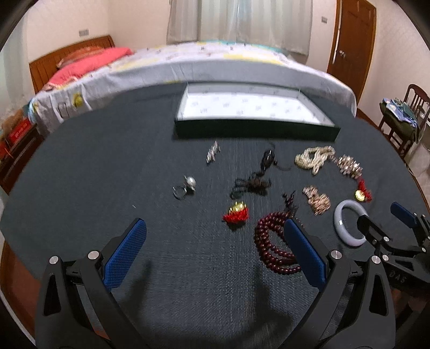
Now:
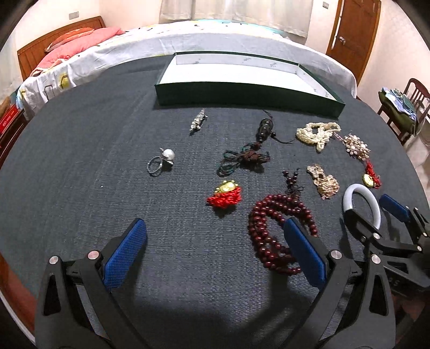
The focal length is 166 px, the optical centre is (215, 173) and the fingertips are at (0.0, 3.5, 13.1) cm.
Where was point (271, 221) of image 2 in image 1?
[272, 232]
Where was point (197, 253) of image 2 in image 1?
[216, 258]
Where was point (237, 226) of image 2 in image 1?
[246, 237]
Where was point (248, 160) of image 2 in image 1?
[254, 186]
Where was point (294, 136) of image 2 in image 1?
[292, 162]
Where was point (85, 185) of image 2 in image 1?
[118, 205]
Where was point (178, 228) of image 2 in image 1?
[200, 239]
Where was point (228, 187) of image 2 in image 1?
[238, 207]
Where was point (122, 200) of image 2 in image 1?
[154, 218]
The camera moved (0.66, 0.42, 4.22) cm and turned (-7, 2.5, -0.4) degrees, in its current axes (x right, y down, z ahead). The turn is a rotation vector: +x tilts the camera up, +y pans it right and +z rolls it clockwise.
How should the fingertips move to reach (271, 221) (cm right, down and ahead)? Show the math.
Match in image 1: (272, 232)
Lens distortion: too large to triangulate
Estimated depth ≈ 12.9 cm
Right of the camera ≈ 4.7 cm
Down from the camera ≈ 4.0 cm
From the fingertips = (right, down, depth) - fingertips = (4.7, 4.0, 12.9) - (0.0, 3.5, 13.1) = (4.7, 0.5, -0.2) cm
If I closed now, would that point be between the fingertips? maybe
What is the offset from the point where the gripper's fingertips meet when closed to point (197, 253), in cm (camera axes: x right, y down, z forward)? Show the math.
Match in image 1: (216, 258)
Lens distortion: too large to triangulate
Estimated depth ≈ 11.1 cm
Right of the camera ≈ -1.3 cm
Down from the camera ≈ 5.9 cm
From the fingertips = (right, down, depth) - fingertips = (-1.3, 5.9, 11.1) - (0.0, 3.5, 13.1) = (-1.3, 2.4, -2.0) cm
If I closed now, would that point be between the fingertips? no
